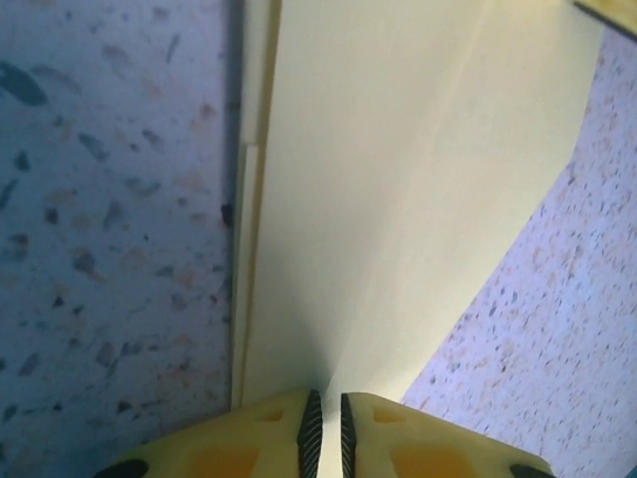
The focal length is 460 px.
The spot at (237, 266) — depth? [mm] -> 72 mm or so.
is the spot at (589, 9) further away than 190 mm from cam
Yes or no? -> no
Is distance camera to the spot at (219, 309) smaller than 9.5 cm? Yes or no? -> yes
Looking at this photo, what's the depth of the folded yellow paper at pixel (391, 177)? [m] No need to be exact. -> About 0.09 m.
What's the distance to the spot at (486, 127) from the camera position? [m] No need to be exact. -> 0.10 m, roughly.
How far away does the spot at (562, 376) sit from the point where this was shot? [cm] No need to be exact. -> That's 17 cm.
